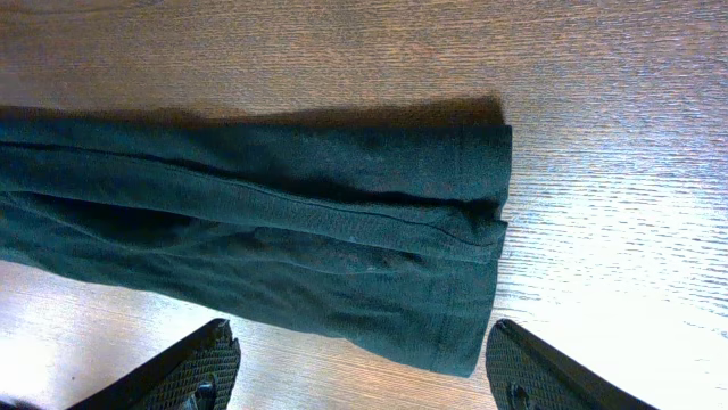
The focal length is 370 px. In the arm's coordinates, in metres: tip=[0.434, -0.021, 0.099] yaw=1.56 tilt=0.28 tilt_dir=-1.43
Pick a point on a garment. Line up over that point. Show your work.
Garment: pixel (322, 231)
Going straight down, the gripper lands at: (413, 198)
Gap right in the picture ≈ -0.045 m
Gap up in the picture ≈ -0.023 m
Picture right, in the arm's axes = (cos(yaw), sin(yaw)) = (cos(1.56), sin(1.56)) = (0.011, 1.000)
Picture up, in the arm's axes = (-sin(yaw), cos(yaw)) = (-1.000, 0.011)
Move = gap right × picture right + gap up × picture up = -0.045 × (0.011, 1.000) + (-0.023) × (-1.000, 0.011) = (0.023, -0.045) m
Goal = tip + move = (0.434, -0.021) + (0.023, -0.045) = (0.457, -0.066) m
Length of the move = √(0.023² + (-0.045)²) = 0.051 m
Lined up to begin with (within 0.02 m)? 0.051 ≥ 0.02, so no
